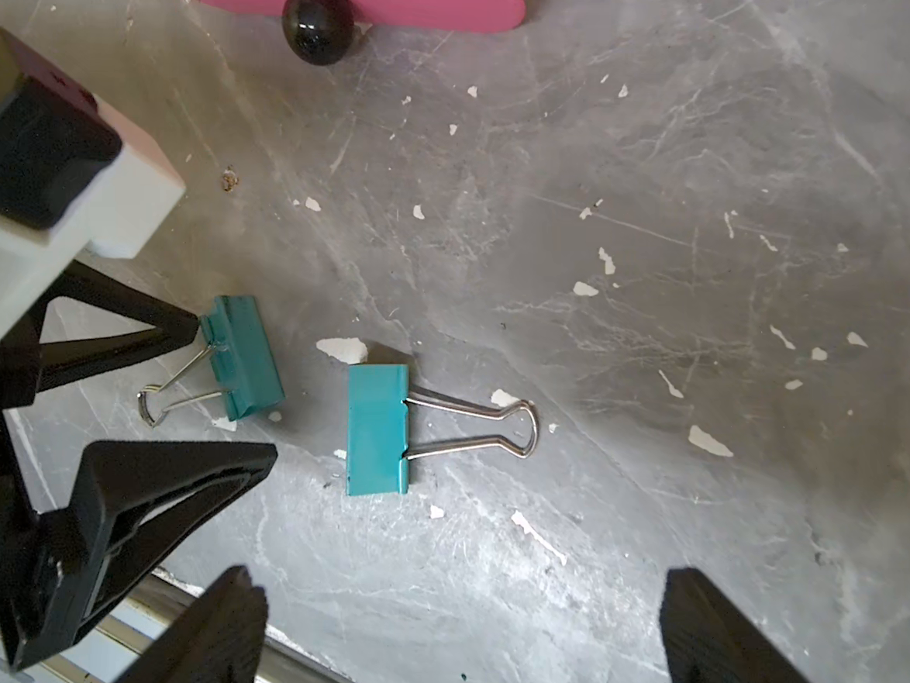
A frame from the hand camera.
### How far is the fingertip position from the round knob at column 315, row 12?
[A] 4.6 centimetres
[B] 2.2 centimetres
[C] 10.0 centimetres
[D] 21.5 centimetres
D

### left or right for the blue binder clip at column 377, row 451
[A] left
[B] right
A

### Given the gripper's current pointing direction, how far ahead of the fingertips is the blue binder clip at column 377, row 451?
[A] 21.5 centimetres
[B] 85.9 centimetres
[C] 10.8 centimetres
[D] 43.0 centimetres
C

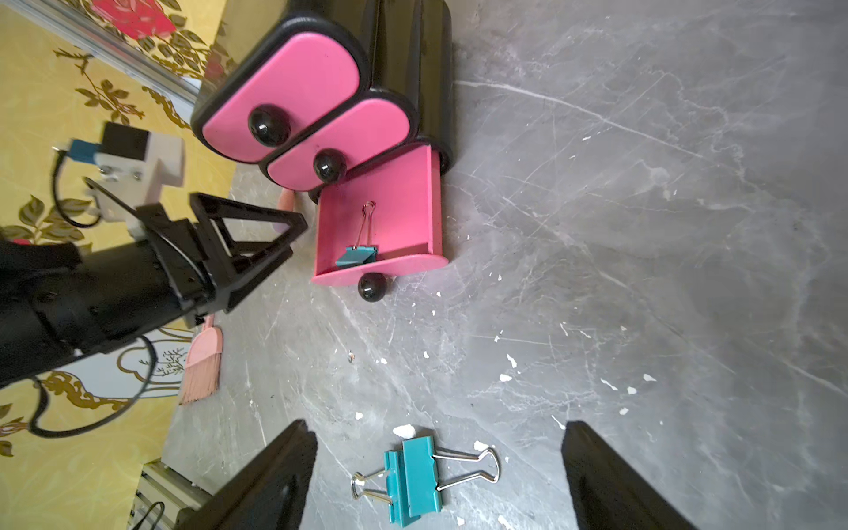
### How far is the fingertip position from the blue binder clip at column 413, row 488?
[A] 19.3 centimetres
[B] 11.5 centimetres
A

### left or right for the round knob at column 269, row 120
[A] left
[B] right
A

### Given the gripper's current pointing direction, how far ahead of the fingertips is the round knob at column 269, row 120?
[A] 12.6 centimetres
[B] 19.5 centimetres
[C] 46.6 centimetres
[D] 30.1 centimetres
B

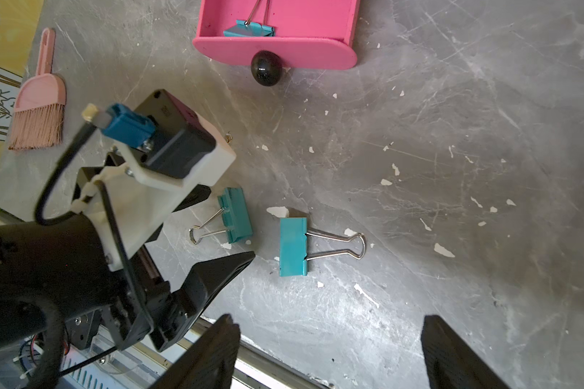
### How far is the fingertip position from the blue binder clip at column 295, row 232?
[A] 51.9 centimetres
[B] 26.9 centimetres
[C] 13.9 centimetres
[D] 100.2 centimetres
C

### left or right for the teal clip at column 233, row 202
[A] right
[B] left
B

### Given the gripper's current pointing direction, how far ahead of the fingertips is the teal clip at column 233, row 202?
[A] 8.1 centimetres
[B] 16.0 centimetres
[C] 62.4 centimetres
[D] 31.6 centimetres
B

